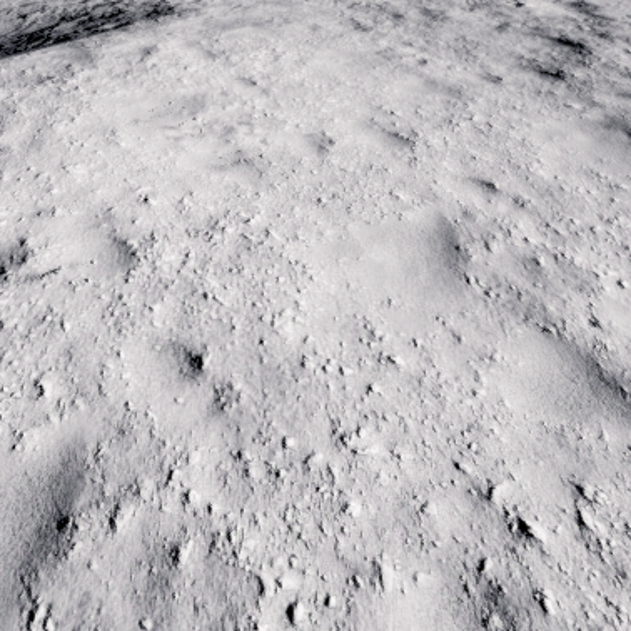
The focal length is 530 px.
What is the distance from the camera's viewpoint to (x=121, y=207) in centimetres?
519

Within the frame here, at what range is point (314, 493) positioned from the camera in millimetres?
3531

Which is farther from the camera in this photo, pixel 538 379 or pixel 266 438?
pixel 538 379

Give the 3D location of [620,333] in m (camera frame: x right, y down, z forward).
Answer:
(2.46, 0.10, 4.88)

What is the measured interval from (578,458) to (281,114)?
563 cm

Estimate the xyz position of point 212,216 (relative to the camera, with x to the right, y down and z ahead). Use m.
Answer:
(-1.09, -1.04, 5.38)

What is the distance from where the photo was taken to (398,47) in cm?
1033

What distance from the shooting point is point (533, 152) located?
7.04 m

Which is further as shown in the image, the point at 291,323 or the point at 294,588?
the point at 291,323

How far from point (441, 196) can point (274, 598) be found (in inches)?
174

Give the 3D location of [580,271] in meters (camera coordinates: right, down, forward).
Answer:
(2.42, -0.46, 5.40)

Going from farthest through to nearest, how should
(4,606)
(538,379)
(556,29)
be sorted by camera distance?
(556,29), (538,379), (4,606)

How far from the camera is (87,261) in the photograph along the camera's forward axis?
183 inches

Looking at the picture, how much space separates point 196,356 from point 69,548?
151 cm

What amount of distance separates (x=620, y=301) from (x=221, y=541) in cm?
400

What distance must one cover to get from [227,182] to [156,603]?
4.21m

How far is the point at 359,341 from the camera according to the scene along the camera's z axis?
4.41 m

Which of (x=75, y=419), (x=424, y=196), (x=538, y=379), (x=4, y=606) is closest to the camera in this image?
(x=4, y=606)

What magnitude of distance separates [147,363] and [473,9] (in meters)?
13.8

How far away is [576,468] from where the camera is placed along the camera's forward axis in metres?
3.92

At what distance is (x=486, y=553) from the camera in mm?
3433

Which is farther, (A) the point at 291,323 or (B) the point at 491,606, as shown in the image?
(A) the point at 291,323

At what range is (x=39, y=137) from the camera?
5.90 metres
